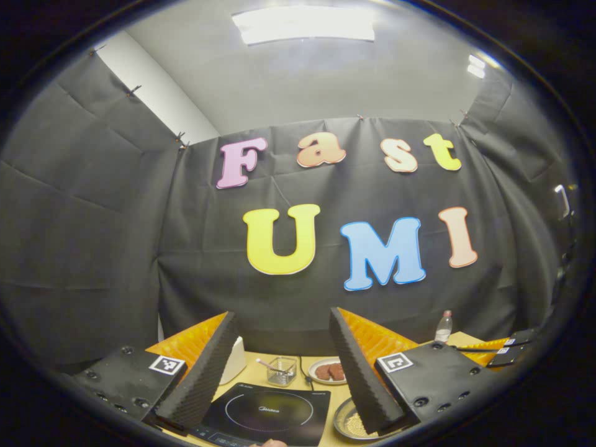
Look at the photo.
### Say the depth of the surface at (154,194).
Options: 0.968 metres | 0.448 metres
0.968 metres

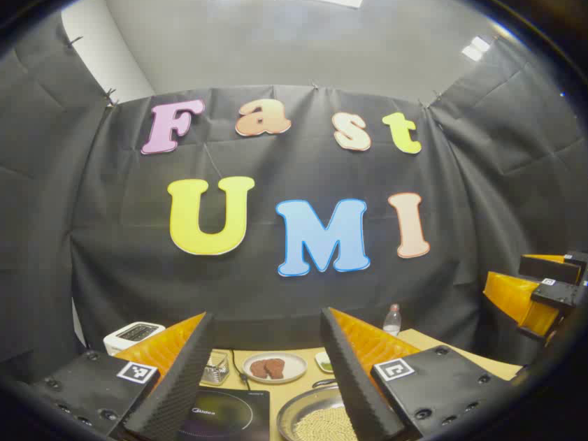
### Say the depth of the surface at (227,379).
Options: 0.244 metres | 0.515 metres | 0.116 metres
0.515 metres

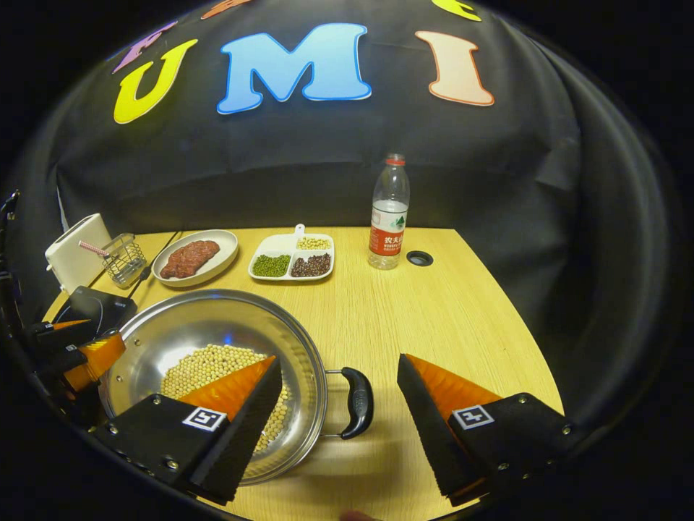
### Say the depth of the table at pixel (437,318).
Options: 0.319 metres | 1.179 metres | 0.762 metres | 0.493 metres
0.319 metres

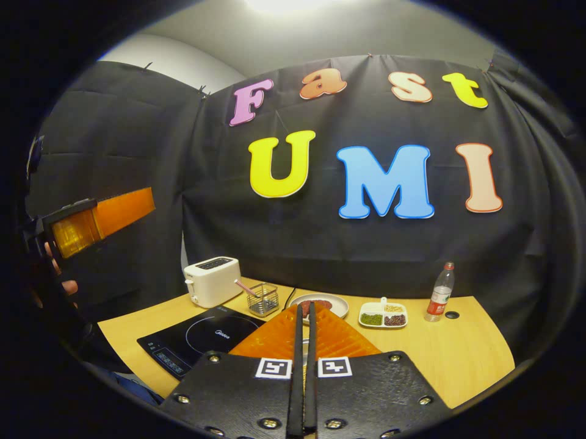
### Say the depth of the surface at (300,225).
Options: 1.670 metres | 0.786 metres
0.786 metres

